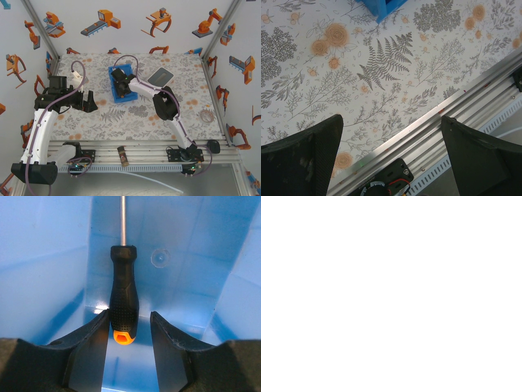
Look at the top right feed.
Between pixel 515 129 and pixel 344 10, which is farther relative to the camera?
pixel 515 129

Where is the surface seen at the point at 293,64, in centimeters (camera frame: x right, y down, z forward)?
(-18.4, -6.4, 30.3)

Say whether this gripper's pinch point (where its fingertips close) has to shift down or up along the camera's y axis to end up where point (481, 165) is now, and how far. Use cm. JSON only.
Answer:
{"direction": "down", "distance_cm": 1.8}

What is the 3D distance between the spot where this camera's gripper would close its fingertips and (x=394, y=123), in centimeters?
23.3

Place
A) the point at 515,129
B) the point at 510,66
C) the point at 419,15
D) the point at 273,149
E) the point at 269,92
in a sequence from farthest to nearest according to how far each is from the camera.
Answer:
the point at 515,129, the point at 510,66, the point at 419,15, the point at 269,92, the point at 273,149

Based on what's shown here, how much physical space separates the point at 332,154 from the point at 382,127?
9.98 inches

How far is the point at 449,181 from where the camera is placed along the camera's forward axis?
446 millimetres

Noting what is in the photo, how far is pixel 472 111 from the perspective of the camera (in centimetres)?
44.6

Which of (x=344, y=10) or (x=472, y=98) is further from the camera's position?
(x=472, y=98)

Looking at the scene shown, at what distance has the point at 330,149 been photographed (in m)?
0.116

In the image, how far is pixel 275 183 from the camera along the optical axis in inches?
2.46

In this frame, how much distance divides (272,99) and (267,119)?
1.52 inches

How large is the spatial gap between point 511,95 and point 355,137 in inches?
18.73

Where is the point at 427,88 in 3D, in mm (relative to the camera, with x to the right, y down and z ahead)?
(93, -23, 394)

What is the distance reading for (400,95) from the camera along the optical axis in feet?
1.226

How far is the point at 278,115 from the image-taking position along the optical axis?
0.305m

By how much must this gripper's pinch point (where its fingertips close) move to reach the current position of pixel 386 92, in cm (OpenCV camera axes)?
(-1.0, -3.3, 21.4)

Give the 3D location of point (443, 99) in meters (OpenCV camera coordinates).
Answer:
(0.137, 0.004, 0.411)

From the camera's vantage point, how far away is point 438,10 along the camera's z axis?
0.379 meters

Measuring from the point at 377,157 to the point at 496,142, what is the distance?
325 mm

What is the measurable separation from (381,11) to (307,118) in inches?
9.82

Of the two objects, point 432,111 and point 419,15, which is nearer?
point 419,15

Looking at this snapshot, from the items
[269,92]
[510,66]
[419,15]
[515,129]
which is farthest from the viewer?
[515,129]

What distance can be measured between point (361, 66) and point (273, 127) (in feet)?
0.690

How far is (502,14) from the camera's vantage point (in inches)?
17.24

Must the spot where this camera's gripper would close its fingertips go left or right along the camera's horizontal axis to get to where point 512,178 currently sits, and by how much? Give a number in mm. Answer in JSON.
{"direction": "right", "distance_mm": 50}

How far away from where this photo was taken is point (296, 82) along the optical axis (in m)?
0.308
